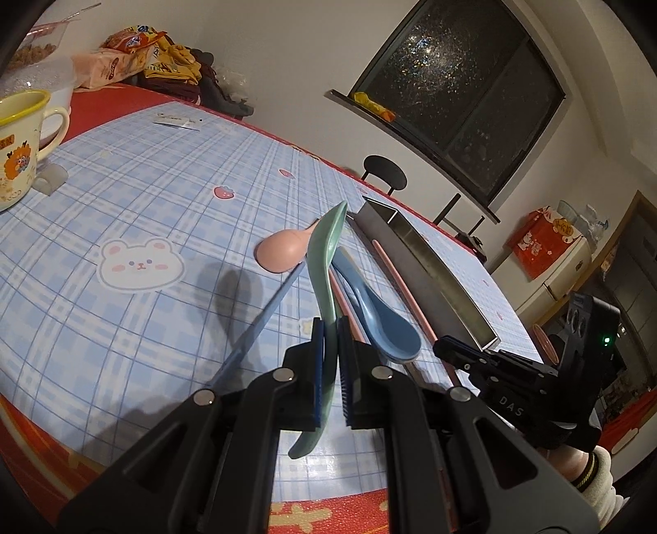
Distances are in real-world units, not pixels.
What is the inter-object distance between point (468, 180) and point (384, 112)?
0.885m

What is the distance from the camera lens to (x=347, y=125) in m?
1.192

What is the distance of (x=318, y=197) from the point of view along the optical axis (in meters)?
0.393

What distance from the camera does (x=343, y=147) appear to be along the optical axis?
1.269m

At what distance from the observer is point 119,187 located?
0.557 feet

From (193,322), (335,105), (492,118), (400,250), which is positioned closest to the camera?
(193,322)

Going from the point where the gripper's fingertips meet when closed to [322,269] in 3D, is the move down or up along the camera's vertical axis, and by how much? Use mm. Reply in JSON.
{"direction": "up", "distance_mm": 32}

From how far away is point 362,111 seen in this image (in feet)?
3.708

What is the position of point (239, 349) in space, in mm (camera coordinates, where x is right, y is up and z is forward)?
(-56, -53, 145)

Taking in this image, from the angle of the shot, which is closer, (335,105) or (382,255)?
(382,255)

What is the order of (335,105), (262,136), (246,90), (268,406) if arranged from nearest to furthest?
(268,406), (262,136), (246,90), (335,105)

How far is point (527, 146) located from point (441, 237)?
170.7 cm

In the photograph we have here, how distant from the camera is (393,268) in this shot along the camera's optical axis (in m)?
0.328

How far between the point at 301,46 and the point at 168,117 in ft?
3.231

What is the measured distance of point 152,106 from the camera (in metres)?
0.341

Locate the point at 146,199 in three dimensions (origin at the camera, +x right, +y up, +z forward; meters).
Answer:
(-0.168, 0.059, 0.184)

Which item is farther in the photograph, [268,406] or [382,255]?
[382,255]

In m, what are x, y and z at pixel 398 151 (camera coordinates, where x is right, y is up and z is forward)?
(0.401, 0.640, 1.312)

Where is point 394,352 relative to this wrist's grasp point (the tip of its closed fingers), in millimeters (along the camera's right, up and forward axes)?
(52, -35, 55)

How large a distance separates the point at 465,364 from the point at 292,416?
0.176m

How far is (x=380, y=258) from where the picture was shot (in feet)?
1.147

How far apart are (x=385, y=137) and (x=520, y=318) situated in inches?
65.66

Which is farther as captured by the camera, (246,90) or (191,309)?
(246,90)

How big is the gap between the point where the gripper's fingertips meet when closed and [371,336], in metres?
0.075

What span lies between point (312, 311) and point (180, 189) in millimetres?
182

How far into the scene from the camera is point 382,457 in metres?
0.132

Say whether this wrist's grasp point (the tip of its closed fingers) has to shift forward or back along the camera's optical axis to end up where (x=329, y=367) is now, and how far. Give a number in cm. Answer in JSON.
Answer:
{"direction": "back", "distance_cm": 2.7}
